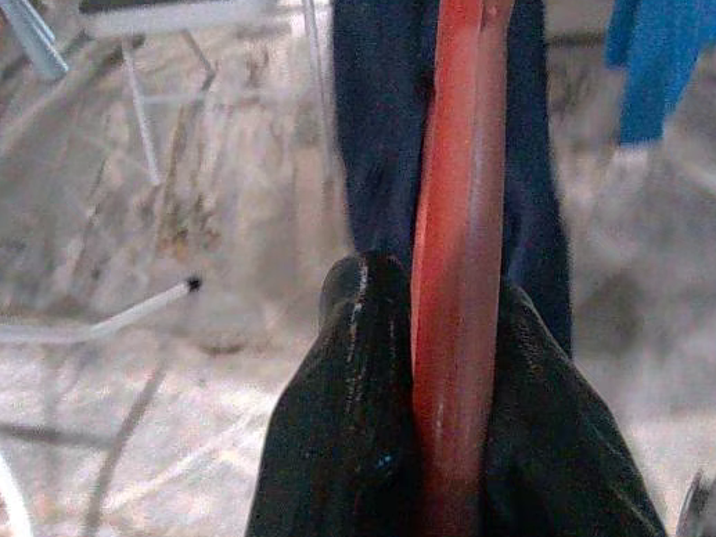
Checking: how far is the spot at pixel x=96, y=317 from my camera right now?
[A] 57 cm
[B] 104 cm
[B]
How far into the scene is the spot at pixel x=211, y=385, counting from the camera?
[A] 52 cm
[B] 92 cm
[B]
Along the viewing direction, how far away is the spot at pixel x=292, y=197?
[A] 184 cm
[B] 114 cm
[B]
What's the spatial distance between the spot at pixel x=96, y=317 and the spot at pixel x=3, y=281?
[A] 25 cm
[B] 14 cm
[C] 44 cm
[A]
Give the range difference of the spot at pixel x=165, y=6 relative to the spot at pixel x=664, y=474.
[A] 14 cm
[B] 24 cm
[A]
